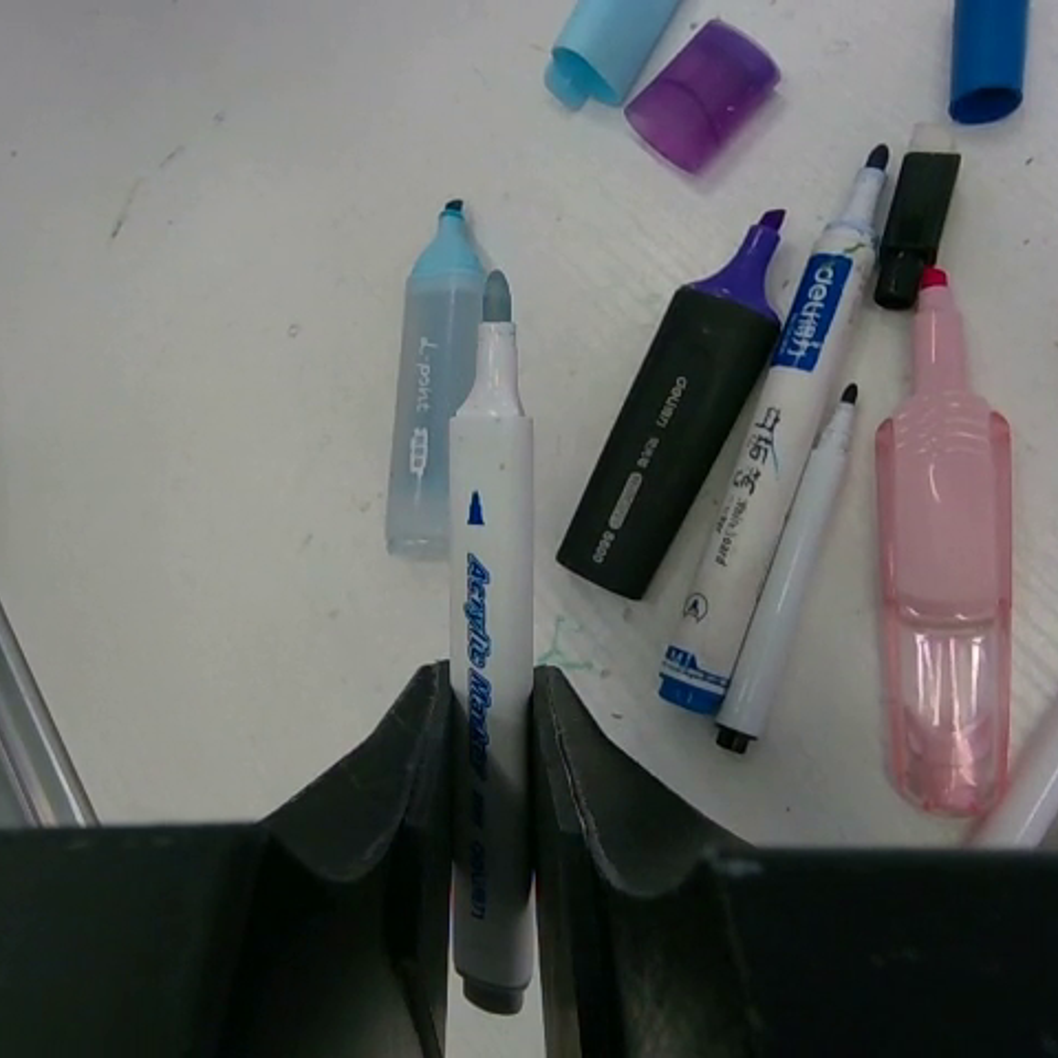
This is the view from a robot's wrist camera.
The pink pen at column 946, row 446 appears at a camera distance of 17.9cm.
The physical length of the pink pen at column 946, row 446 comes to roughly 11.6cm.
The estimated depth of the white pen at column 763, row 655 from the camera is 19.4cm.
